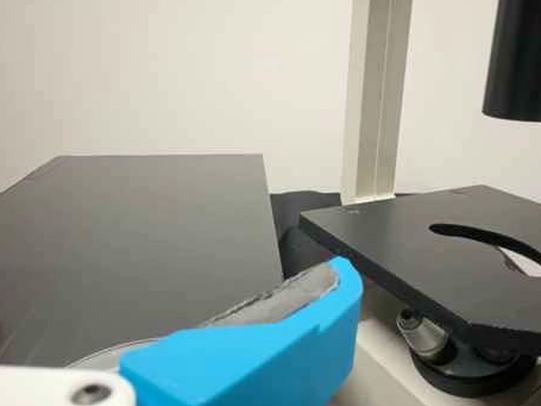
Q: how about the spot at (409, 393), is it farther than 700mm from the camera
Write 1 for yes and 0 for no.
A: 0
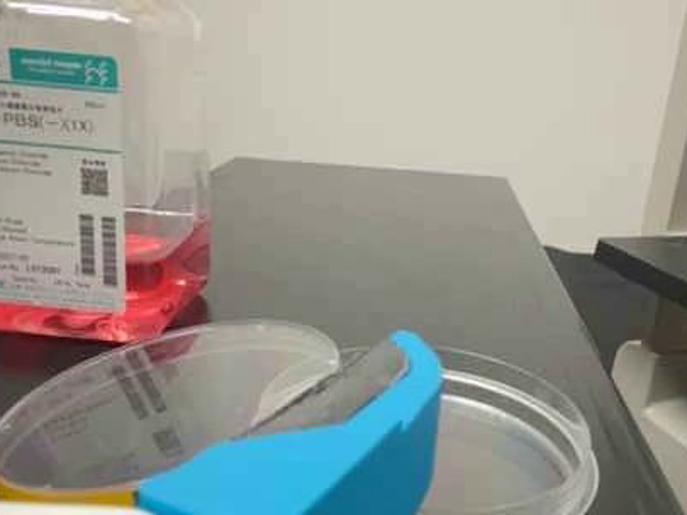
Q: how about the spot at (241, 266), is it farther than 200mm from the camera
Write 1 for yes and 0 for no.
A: 1
